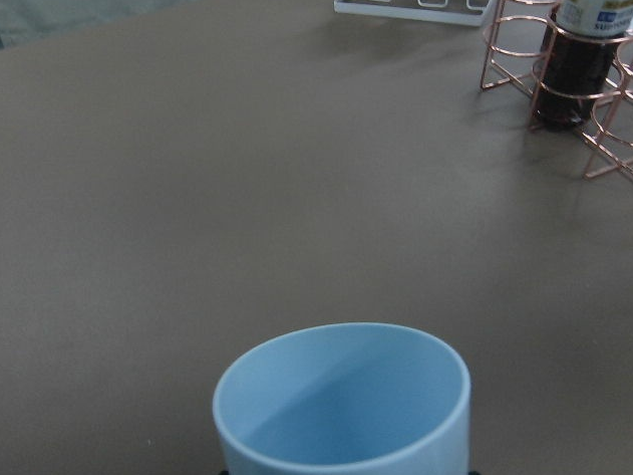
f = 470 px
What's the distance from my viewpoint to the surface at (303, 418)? 8.0 inches
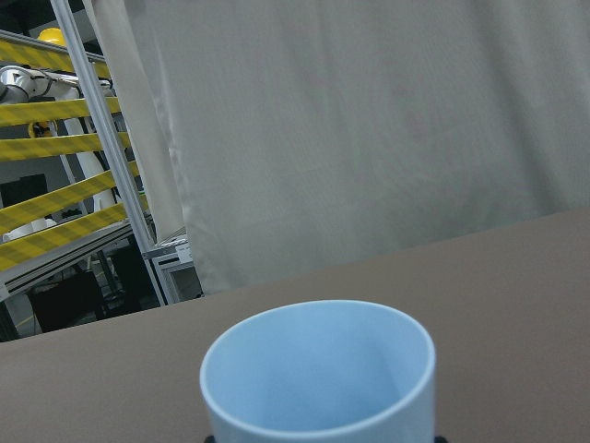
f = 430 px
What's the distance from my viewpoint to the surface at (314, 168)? 41.3 inches
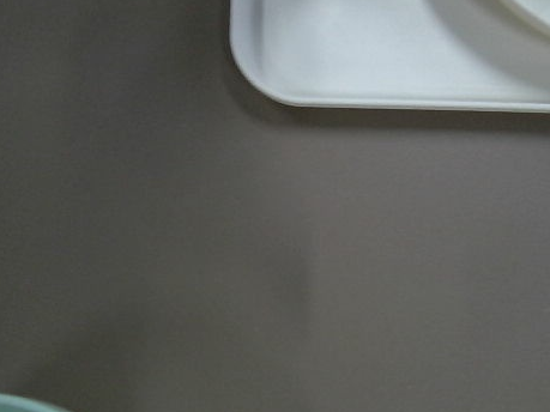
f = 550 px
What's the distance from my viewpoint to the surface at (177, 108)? 10.9 inches
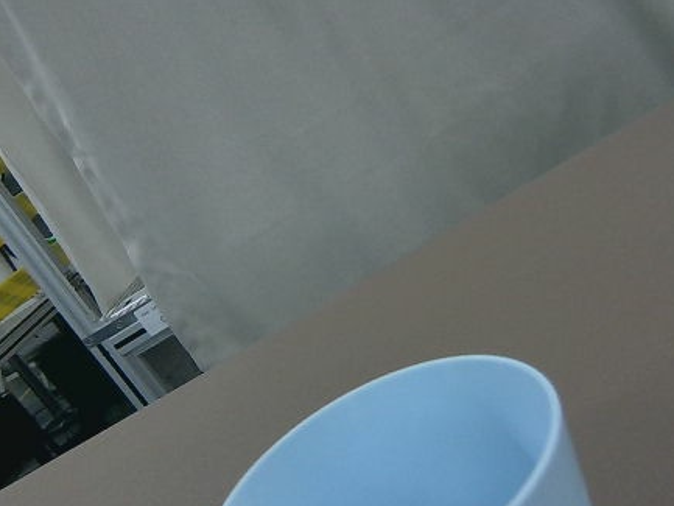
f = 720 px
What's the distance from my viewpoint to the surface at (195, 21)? 41.1 inches
